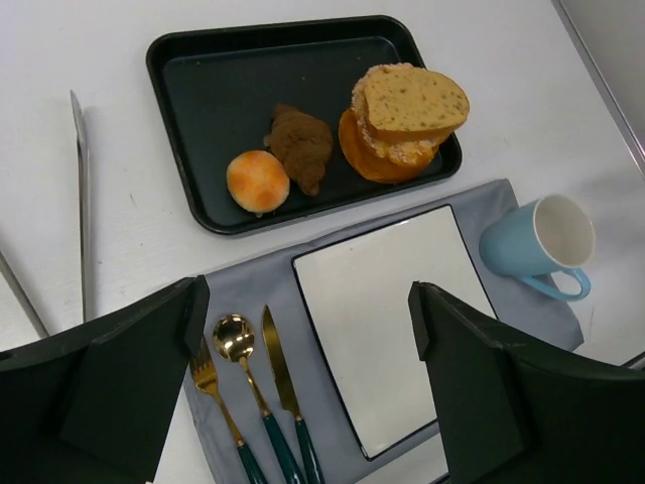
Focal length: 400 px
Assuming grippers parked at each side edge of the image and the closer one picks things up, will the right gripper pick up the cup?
yes

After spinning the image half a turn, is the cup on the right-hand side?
no

